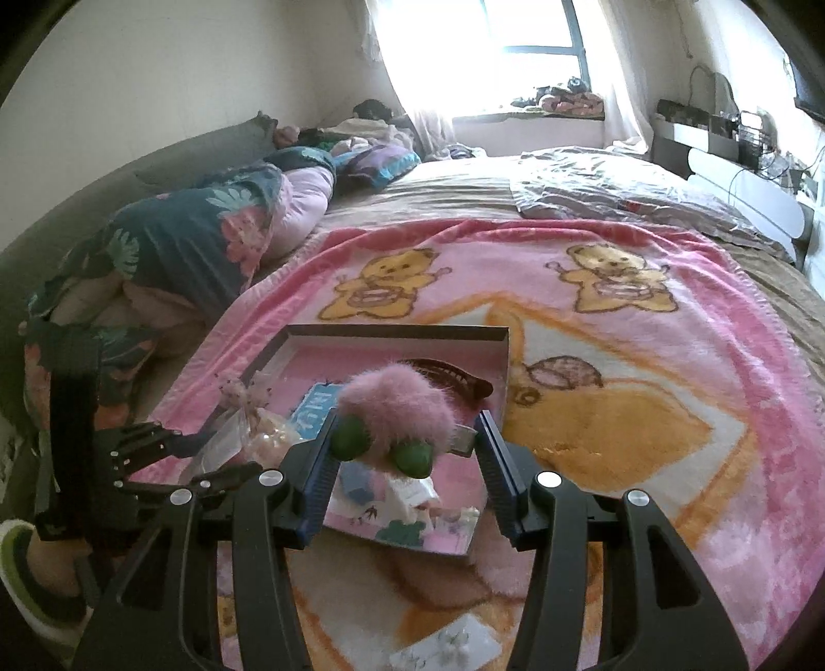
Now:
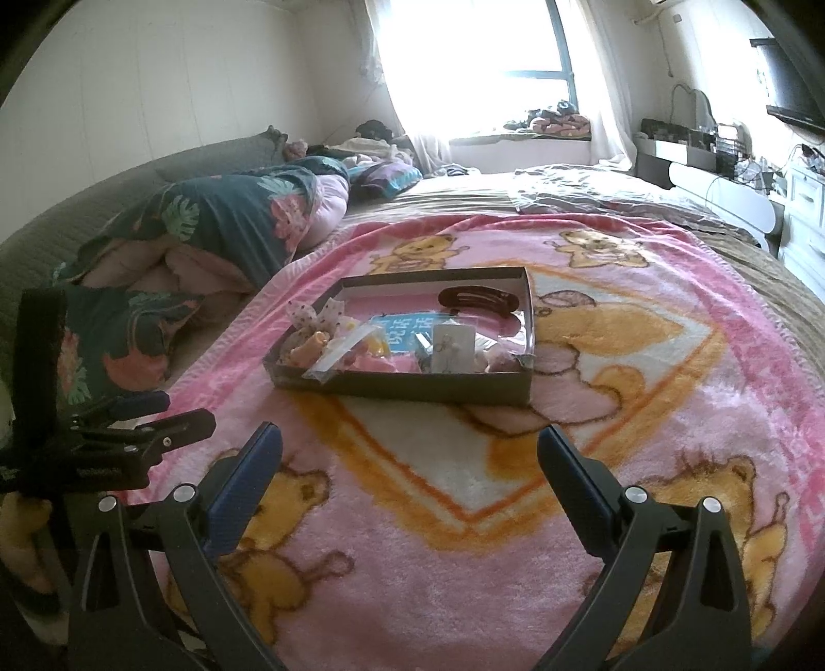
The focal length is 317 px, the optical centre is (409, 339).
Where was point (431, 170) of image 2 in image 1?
[433, 150]
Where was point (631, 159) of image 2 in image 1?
[647, 141]
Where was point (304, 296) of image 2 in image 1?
[256, 336]
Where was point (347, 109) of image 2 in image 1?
[344, 89]
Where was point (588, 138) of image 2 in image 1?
[602, 118]
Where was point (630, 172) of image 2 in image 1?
[647, 156]
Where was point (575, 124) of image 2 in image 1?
[588, 103]
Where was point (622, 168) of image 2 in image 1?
[638, 151]
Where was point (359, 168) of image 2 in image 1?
[350, 154]
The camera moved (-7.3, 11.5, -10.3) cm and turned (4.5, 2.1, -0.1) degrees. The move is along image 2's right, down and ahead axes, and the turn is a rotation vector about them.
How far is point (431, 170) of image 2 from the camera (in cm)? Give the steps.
Match in image 1: (433, 150)
Lens distortion: too large to triangulate
Estimated depth ≈ 243.9 cm
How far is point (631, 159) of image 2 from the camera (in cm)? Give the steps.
Match in image 1: (647, 141)
Lens distortion: too large to triangulate
Estimated depth ≈ 180.0 cm
